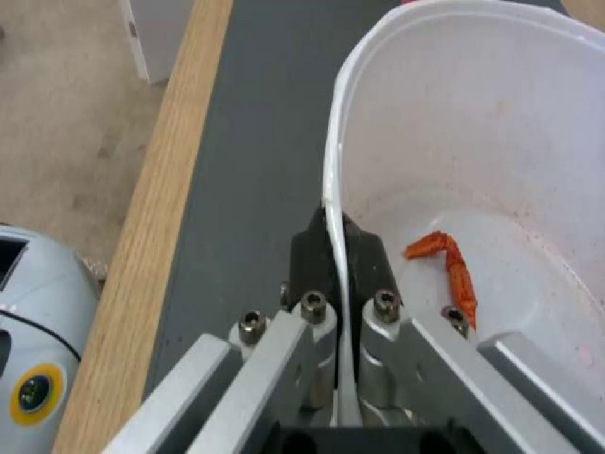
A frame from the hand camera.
Out of the spot at (220,309) and the rim wall at (337,208), which is closer in? -> the rim wall at (337,208)
camera to the spot at (340,275) distance pls -> 4.1 in
At what distance from the camera does the spot at (288,194) appear? -> 8.9 in
Tell me how far into the scene the spot at (278,338) sits, measured from the camera. -> 3.0 in
Is the spot at (259,328) nearer the camera than the spot at (179,214), or is it the reverse? -> the spot at (259,328)
